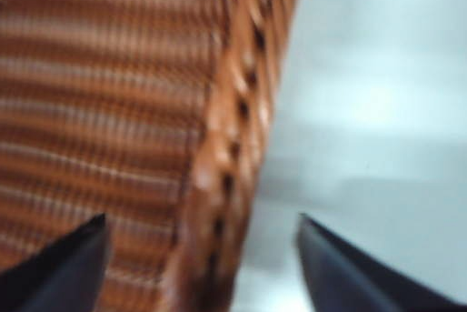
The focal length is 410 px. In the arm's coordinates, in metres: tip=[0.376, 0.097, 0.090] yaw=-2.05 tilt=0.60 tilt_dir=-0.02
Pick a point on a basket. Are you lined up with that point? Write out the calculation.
Basket: at (223, 136)
Spot straight below the gripper: (206, 243)
Error right in the picture ≈ 0.006 m
Error up in the picture ≈ 0.032 m
Picture right, in the arm's axes = (cos(yaw), sin(yaw)) = (cos(-2.05), sin(-2.05)) = (-0.461, -0.887)
Picture up, in the arm's axes = (-sin(yaw), cos(yaw)) = (0.887, -0.461)
Move = error right × picture right + error up × picture up = 0.006 × (-0.461, -0.887) + 0.032 × (0.887, -0.461) = (0.026, -0.020) m
New position = tip + move = (0.376, 0.097) + (0.026, -0.020) = (0.402, 0.077) m
Length of the move = √(0.026² + (-0.020)²) = 0.033 m
Lined up (within 0.02 m)? 0.033 ≥ 0.02, so no
